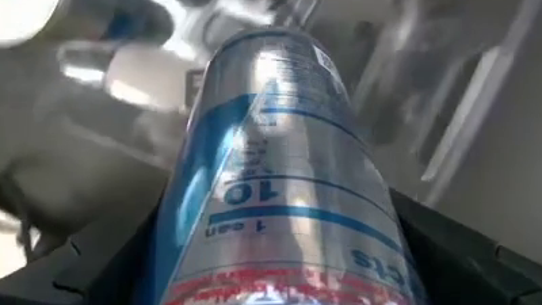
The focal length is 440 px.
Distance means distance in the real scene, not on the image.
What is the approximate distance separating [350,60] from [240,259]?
266 mm

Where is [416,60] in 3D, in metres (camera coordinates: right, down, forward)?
(0.102, -0.066, 0.320)

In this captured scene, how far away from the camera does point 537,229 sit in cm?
35.4

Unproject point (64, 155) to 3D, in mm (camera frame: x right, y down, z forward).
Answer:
(-155, 2, 314)

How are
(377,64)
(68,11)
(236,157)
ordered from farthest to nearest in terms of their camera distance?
1. (377,64)
2. (68,11)
3. (236,157)

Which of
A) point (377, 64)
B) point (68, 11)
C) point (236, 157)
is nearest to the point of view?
point (236, 157)

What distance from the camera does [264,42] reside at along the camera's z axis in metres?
0.140

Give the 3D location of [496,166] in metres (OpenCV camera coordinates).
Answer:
(0.165, 0.010, 0.341)

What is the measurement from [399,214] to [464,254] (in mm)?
18

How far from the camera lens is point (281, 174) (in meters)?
0.081

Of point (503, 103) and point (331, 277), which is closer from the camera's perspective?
point (331, 277)

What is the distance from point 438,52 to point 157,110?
0.203 m

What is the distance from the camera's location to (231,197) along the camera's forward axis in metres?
0.077

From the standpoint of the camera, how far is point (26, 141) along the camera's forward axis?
12.21 inches

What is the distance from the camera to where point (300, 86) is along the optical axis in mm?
114

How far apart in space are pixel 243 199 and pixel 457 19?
292 mm

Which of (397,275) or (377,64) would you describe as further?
(377,64)

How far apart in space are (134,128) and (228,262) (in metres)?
0.266

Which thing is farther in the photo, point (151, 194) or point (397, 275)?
point (151, 194)

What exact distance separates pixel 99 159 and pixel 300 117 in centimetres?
25.6

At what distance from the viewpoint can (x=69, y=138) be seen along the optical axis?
0.312 meters

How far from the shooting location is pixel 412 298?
2.75 inches

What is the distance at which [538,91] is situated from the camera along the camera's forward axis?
33.1 cm
